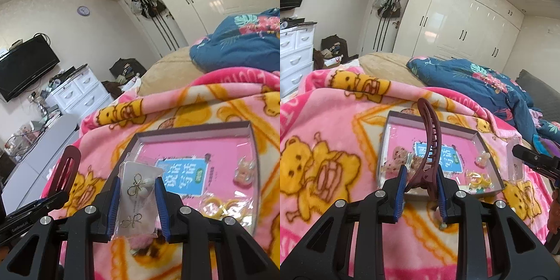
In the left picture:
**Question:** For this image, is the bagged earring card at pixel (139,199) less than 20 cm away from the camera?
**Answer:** Yes.

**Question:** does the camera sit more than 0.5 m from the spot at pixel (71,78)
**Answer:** Yes.

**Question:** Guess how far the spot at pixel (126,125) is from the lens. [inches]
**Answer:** 21.7

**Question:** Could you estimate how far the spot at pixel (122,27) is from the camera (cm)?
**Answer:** 233.6

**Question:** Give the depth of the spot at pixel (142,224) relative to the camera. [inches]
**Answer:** 4.7

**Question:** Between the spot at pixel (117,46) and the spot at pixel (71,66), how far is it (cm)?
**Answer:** 104.7

